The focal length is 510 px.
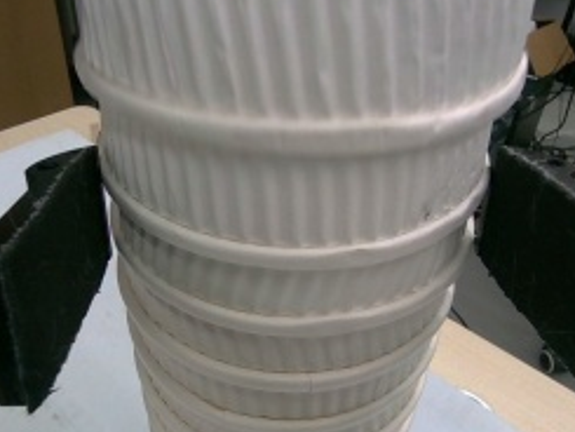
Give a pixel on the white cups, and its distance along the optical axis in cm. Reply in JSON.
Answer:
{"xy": [296, 278], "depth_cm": 7.8}

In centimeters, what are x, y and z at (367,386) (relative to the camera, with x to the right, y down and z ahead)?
(1.5, 3.2, 9.9)

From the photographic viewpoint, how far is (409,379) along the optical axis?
0.107m

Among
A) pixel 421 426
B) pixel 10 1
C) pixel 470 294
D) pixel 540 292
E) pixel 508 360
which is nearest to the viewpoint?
pixel 540 292

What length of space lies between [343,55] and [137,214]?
0.042 metres

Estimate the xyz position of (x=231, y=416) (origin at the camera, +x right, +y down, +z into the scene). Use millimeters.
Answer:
(-11, 39, 99)

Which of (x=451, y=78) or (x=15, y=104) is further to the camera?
(x=15, y=104)

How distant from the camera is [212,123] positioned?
0.211 feet

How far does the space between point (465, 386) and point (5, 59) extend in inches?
74.93

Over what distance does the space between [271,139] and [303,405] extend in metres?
0.056

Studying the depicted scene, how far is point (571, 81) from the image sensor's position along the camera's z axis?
2545mm

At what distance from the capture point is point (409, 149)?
0.227 ft

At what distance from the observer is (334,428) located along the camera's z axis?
10.0cm

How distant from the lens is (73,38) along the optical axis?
1.925 meters

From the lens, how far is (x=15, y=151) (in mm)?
594

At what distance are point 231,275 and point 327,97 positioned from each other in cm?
3.2

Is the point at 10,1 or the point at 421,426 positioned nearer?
the point at 421,426

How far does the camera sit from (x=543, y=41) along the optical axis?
87.94 inches
